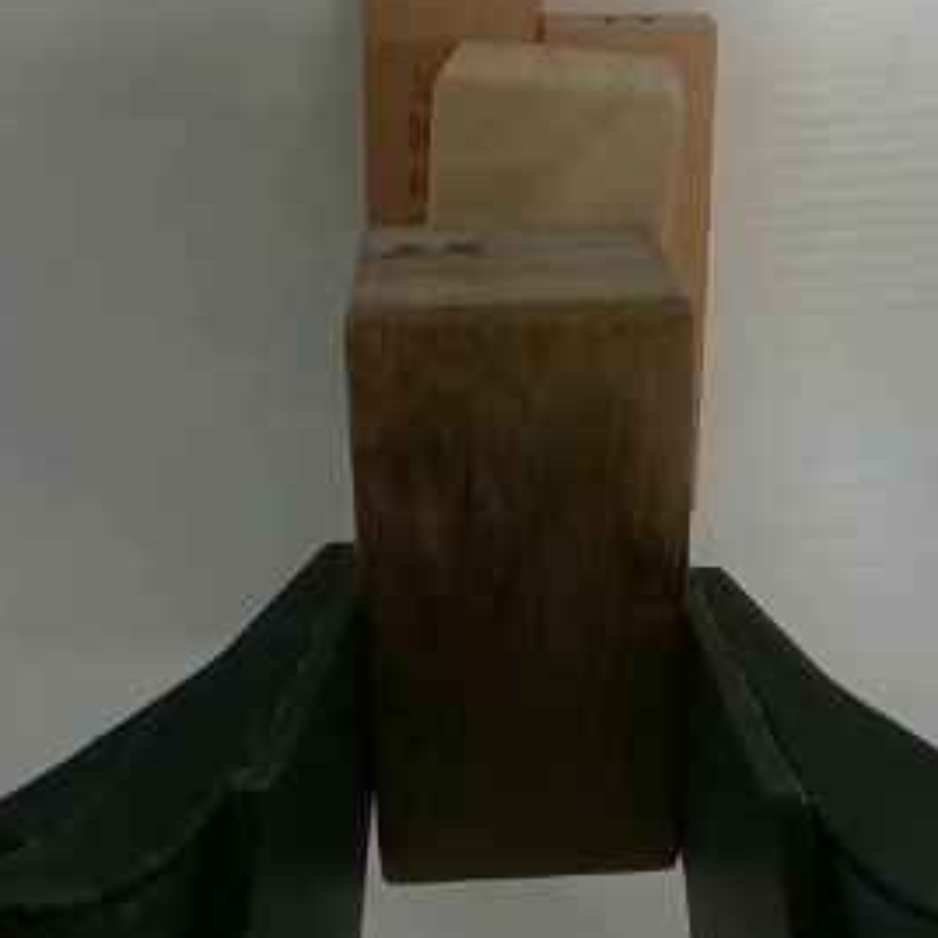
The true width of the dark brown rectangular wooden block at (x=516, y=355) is 2.9 centimetres.
